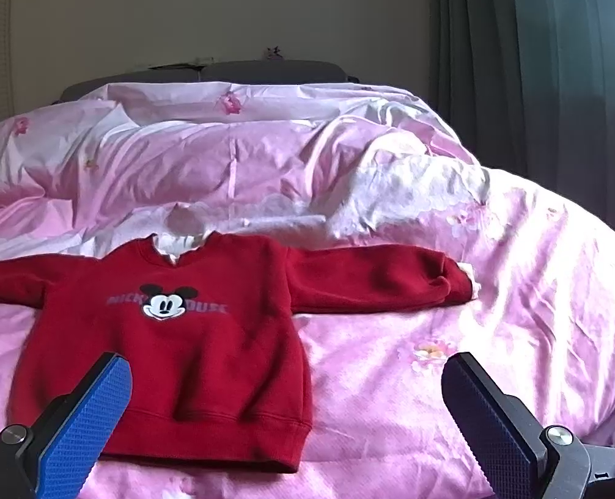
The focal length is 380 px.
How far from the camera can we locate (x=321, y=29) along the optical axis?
221.7 cm

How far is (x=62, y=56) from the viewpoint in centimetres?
189.2

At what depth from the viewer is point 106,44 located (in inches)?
76.93

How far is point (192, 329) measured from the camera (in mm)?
439

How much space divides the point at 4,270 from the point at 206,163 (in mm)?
445

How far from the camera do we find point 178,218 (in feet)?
2.160

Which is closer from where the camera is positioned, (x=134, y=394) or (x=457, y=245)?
(x=134, y=394)

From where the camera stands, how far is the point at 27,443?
0.060m

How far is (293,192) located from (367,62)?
2.112 metres

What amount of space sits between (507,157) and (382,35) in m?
1.252

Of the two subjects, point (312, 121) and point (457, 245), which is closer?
point (457, 245)

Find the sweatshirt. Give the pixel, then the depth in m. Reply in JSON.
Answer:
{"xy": [183, 342], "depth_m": 0.422}

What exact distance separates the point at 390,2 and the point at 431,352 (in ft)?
8.533

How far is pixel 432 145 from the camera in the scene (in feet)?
2.740

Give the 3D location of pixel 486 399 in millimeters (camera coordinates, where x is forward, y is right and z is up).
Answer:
(86, 48, -40)

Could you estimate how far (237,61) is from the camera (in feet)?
6.959

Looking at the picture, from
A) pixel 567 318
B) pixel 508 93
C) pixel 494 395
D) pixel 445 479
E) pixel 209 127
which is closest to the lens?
pixel 494 395

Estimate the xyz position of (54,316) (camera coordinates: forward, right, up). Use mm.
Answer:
(425, -343, -93)
